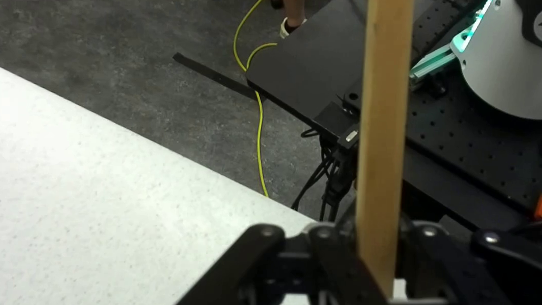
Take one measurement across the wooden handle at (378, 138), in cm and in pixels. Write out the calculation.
Actual span ≈ 1.6 cm
Edge pixels: (360, 137), (404, 140)
Apparent span = √((404 - 360)² + (140 - 137)²) = 44 px
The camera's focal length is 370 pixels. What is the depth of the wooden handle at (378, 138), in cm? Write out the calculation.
Depth = focal length × actual span / apparent span = 370 × 1.6 / 44 = 13.5 cm
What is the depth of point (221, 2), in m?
1.798
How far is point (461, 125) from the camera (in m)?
0.462
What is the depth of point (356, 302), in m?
0.086
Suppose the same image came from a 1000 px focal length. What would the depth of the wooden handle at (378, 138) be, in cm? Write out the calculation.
Depth = focal length × actual span / apparent span = 1000 × 1.6 / 44 = 36.4 cm
